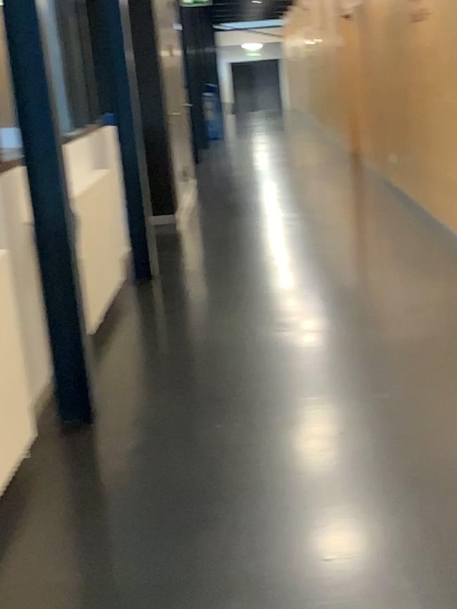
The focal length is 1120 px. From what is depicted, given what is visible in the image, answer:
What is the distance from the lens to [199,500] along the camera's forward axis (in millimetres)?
3799

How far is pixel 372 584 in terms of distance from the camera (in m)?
3.07

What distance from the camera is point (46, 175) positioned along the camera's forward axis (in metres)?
4.72

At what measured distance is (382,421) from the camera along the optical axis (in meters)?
4.36

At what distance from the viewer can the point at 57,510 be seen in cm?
385
